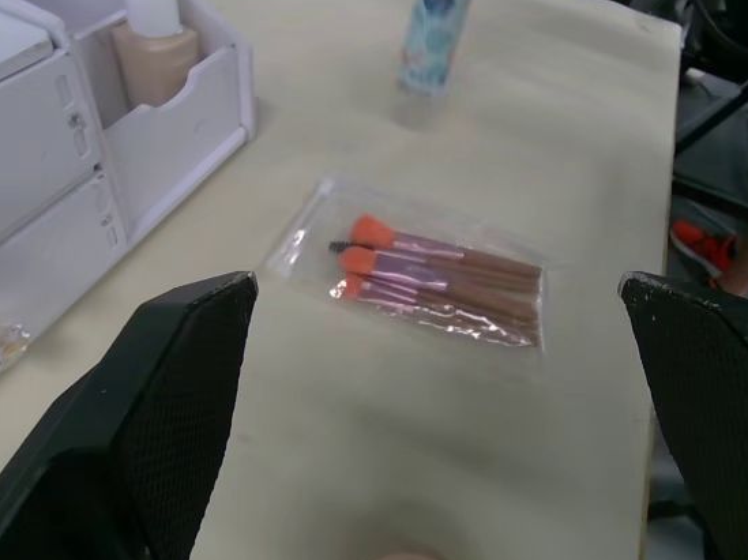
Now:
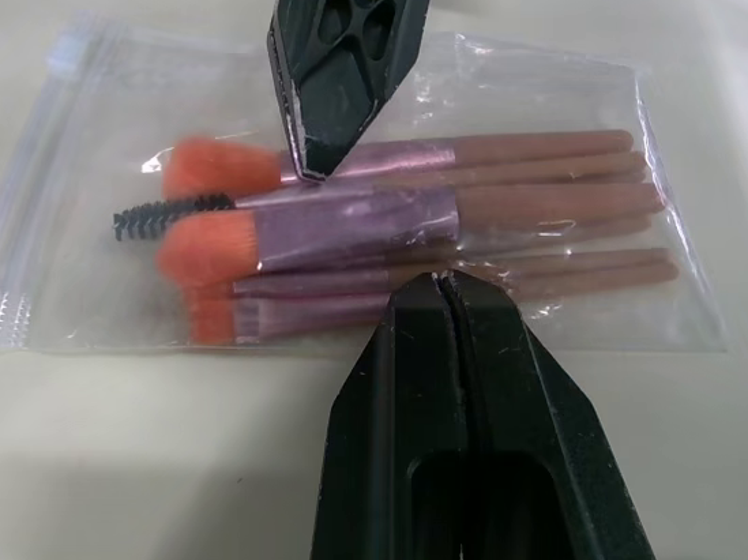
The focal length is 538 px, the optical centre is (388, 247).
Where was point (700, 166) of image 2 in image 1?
[577, 290]
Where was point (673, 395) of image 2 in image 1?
[525, 374]
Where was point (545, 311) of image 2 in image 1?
[483, 335]
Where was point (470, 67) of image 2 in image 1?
[479, 225]
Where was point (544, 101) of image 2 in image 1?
[509, 247]
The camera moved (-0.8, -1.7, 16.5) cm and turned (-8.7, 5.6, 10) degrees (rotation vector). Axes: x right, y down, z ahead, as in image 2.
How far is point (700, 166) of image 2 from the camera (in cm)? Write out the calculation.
Same point in image 1: (577, 290)
Lens distortion: small
With the camera's turn undone = (577, 290) rotated by (8.7, -5.6, -10) degrees = (518, 180)
Disparity in x = 518 - 700 = -182 px
Pixels from centre = 518 - 388 = 130 px
Depth = (focal length × move right - pixels from centre × move ahead) / disparity = (538 × (-0.8) - 130 × 16.5) / (-182) = (-430.4 - 2145) / (-182) = -2575.4 / (-182) = 14.2 cm
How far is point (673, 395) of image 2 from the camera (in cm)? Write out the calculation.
Same point in image 1: (525, 374)
Lens distortion: small
With the camera's turn undone = (525, 374) rotated by (8.7, -5.6, -10) degrees = (480, 269)
Disparity in x = 480 - 673 = -193 px
Pixels from centre = 480 - 388 = 92 px
Depth = (focal length × move right - pixels from centre × move ahead) / disparity = (538 × (-0.8) - 92 × 16.5) / (-193) = (-430.4 - 1518) / (-193) = -1948.4 / (-193) = 10.1 cm
